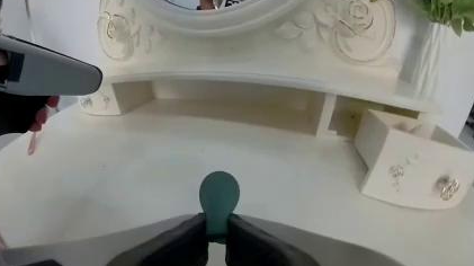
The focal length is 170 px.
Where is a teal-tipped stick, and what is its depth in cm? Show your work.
Location: (220, 194)
Endpoints: (219, 171), (219, 242)
Size in pixels = 242 - 171 = 71 px
Real size ≈ 4.8 cm
Depth = focal length * real size / size in pixels = 170 * 4.8 / 71 = 11.5 cm
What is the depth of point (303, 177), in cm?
17.9
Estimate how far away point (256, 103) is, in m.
0.347
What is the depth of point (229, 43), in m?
0.309
